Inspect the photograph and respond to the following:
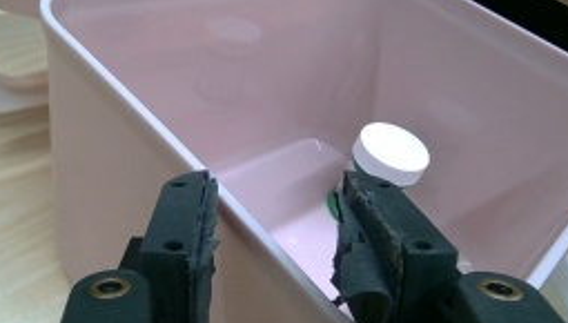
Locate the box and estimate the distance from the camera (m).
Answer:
(132, 132), 0.114 m

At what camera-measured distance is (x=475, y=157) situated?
0.938 feet

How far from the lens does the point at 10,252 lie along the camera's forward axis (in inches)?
8.36

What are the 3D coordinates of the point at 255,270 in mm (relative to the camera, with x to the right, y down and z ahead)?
(-6, 21, 93)

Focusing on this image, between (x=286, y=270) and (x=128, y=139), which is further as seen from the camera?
(x=128, y=139)

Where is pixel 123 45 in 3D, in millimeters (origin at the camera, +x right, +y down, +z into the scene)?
(-62, -45, 185)

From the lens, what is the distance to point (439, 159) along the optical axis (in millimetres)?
301

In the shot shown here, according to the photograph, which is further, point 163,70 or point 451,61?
point 451,61

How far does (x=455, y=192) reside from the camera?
300mm

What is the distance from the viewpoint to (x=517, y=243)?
0.905 feet

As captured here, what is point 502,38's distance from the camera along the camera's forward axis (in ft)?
0.860

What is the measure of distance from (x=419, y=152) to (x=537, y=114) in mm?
59

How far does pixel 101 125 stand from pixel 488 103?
0.216 meters

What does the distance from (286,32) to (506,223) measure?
16.2cm

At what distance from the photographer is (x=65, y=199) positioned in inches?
7.00

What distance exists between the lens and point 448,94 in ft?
0.939

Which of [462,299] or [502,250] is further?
[502,250]

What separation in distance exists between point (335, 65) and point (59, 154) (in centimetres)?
19.1
